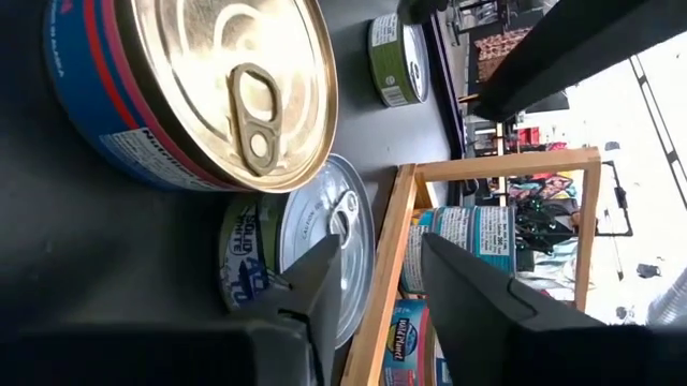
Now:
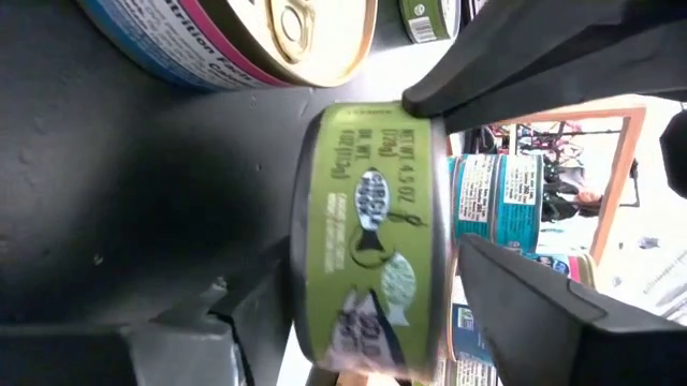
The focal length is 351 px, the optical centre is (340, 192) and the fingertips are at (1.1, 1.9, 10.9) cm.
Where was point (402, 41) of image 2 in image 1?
[376, 105]
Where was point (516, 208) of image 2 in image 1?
[492, 259]
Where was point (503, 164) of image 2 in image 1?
[478, 217]
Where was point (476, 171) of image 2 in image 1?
[452, 223]
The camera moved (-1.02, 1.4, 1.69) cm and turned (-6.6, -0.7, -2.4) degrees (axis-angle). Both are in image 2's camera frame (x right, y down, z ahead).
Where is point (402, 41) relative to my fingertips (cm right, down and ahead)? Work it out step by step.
In image 1: (376, 105)
Lens distortion: small, but the point shifts too little to triangulate reliably
Depth by eye ~ 28.3 cm
Right of the camera = (x - centre x) * depth / focal length = (402 - 340) * 28.3 / 351 = 5.0 cm
Down from the camera = (y - centre y) * depth / focal length = (41 - 192) * 28.3 / 351 = -12.2 cm
Offset = (right, down, depth) - fingertips = (5.0, -12.2, 28.3) - (1.1, 1.9, 10.9) = (3.9, -14.1, 17.4) cm
Between the fingers? no
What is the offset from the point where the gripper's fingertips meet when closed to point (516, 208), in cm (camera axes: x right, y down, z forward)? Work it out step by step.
In image 1: (492, 259)
Lens distortion: small
Without the rotation = (492, 259) rotated by (6.6, 0.7, 2.4) degrees = (493, 224)
Shift in x = 493 - 516 = -23 px
Pixels from centre = 493 - 340 = 153 px
Depth = (focal length * move right - pixels from centre * move ahead) / shift = (351 * (-1.02) - 153 * 1.69) / (-23) = (-358.02 - 258.57) / (-23) = -616.59 / (-23) = 26.8 cm
Right of the camera ~ 13.6 cm
Down from the camera ~ 1.3 cm
Offset = (right, down, depth) - fingertips = (13.6, 1.3, 26.8) - (1.1, 1.9, 10.9) = (12.5, -0.6, 15.9) cm
Between the fingers? no
